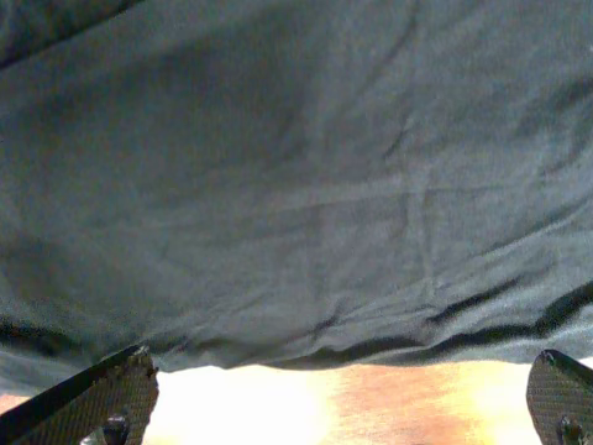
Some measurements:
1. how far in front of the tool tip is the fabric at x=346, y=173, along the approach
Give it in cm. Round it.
16 cm.
